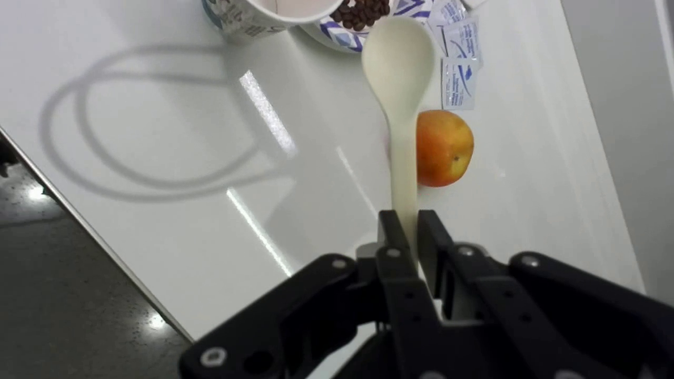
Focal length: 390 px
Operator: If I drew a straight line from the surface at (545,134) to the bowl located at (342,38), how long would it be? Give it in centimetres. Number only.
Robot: 34.6
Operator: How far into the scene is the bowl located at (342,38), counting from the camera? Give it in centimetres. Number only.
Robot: 31.9
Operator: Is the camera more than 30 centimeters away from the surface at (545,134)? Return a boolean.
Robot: True
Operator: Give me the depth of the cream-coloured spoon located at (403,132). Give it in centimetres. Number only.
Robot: 18.0
